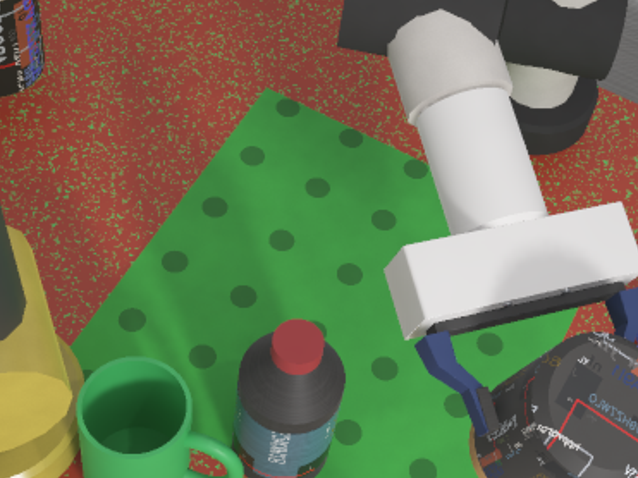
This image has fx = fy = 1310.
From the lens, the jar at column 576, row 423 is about 61.0cm away.
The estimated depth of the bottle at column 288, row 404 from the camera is 76.7cm.
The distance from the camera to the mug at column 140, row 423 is 85.9cm.
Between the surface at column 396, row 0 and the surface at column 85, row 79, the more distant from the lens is the surface at column 85, row 79.
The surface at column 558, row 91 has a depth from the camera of 99.8cm.
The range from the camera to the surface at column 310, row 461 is 82.6cm.
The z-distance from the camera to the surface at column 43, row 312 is 76.2cm.
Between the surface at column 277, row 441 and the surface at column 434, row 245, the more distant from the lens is the surface at column 277, row 441.
